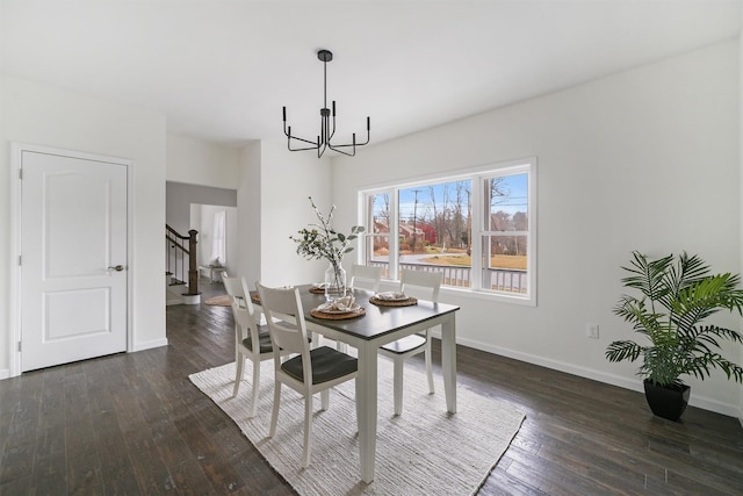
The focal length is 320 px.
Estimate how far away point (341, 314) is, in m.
2.021
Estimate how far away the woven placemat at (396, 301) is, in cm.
240.0
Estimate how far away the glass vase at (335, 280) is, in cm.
248.8
